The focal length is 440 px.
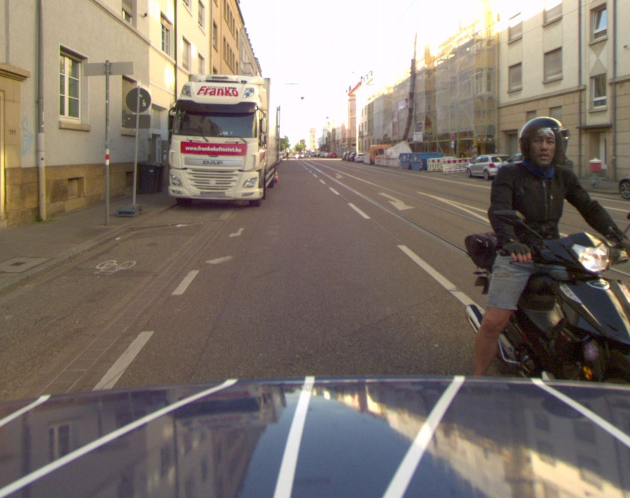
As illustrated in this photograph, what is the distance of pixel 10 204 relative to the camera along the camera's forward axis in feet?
26.8

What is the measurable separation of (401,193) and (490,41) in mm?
19495

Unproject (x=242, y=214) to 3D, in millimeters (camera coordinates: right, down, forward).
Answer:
(-1964, -970, 11996)

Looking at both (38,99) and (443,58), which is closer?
(38,99)

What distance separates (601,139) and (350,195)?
46.1ft

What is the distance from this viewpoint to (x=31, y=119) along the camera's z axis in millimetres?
8536

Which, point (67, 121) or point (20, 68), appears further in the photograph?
point (67, 121)

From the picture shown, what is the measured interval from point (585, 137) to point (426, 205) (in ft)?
45.1

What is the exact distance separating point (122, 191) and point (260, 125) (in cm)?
495

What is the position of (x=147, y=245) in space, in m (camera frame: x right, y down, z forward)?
(-2.99, -0.10, 8.01)

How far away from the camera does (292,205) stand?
45.0 ft

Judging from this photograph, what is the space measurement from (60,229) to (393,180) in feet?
62.0

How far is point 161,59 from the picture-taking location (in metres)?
16.6

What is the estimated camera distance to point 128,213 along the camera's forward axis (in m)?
9.84

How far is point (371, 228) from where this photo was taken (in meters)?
9.52

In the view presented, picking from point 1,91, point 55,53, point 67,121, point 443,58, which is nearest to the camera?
point 1,91

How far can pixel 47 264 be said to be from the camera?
6.49 m

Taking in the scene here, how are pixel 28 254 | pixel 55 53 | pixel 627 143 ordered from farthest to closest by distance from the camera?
pixel 627 143 → pixel 55 53 → pixel 28 254

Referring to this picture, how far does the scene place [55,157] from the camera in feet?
31.5

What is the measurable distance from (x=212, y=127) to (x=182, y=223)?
8.76ft

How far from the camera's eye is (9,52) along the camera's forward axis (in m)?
7.64

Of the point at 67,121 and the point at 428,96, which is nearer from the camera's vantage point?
the point at 67,121

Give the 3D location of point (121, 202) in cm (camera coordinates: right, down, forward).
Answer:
(-586, -144, 1332)
